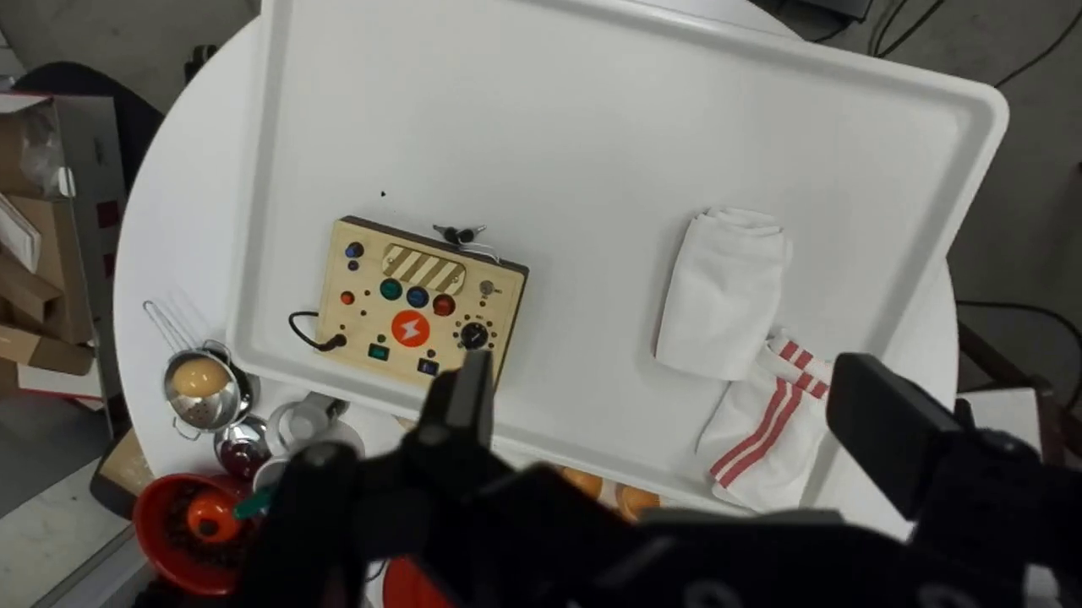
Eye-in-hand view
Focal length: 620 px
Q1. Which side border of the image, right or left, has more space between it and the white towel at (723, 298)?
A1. left

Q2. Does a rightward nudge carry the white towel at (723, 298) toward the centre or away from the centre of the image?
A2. away from the centre

